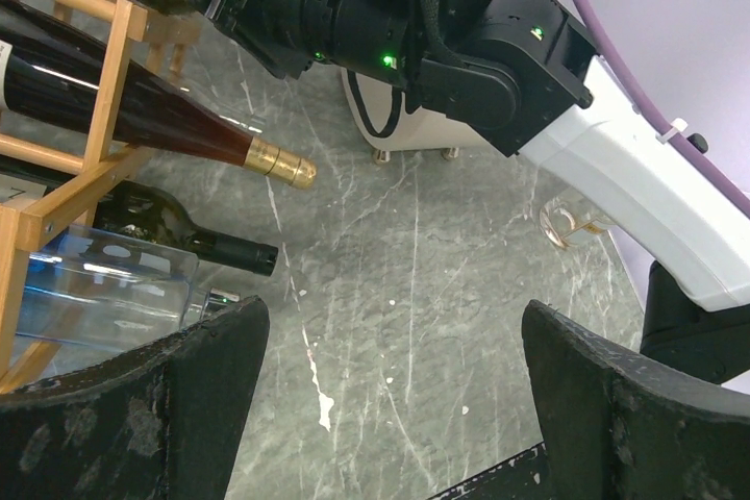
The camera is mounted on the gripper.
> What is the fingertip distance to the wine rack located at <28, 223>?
19.2 cm
